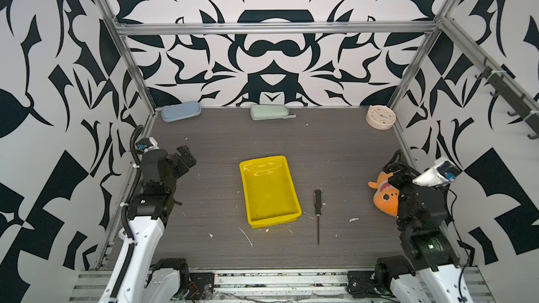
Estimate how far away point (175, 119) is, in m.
1.172
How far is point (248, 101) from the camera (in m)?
1.249
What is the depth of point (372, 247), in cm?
82.9
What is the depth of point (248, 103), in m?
1.258
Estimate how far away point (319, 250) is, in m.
0.823
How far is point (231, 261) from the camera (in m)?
0.802
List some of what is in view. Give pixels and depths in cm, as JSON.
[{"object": "black handled screwdriver", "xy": [317, 196], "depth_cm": 92.3}, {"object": "yellow plastic bin", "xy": [270, 198], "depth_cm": 93.0}, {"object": "pink round clock", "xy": [380, 117], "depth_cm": 116.5}, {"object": "green eyeglass case", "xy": [258, 112], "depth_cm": 117.1}]
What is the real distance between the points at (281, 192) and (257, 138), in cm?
26.9
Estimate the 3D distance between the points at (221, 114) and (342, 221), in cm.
72.2
